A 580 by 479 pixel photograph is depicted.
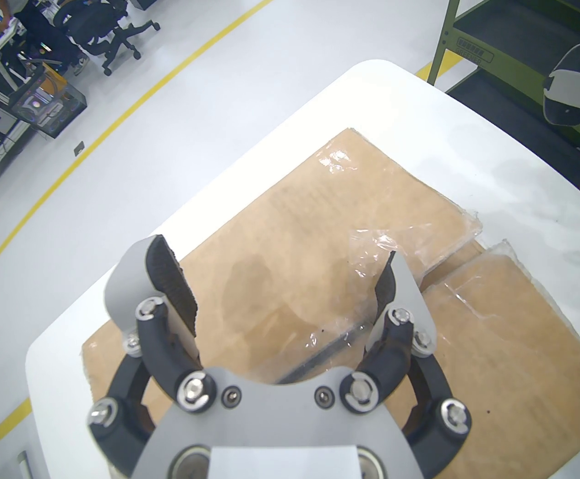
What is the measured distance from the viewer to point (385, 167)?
0.520 ft

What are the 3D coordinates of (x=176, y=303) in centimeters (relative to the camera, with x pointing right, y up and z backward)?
(-4.8, -2.7, -9.0)

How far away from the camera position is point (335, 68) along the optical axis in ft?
3.966

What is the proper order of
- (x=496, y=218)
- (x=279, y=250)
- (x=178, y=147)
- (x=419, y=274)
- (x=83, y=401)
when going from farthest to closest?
(x=178, y=147)
(x=83, y=401)
(x=496, y=218)
(x=279, y=250)
(x=419, y=274)

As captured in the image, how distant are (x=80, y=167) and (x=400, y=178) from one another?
2.268 meters

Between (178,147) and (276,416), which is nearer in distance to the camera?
(276,416)

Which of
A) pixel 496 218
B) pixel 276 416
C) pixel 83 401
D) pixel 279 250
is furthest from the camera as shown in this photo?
pixel 83 401

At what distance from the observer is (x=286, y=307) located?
0.150 meters

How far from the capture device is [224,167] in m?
1.202

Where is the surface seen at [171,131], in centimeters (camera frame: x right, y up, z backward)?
(-78.9, 71.9, -139.7)

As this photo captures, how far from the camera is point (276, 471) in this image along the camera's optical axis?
44 millimetres

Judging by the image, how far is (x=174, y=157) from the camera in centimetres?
132.1

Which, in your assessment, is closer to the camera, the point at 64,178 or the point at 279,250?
the point at 279,250

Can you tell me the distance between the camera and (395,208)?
15.0cm

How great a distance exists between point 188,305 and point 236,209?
28.7 cm

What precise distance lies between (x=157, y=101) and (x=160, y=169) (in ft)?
2.082

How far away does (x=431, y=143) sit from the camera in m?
0.323

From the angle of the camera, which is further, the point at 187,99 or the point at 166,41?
the point at 166,41

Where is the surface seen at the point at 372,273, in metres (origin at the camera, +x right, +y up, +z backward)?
(0.053, -0.022, -0.142)

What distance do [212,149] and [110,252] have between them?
881 mm

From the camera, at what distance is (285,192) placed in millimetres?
174

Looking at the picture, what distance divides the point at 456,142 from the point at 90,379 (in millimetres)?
517

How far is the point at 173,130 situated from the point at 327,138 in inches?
56.39
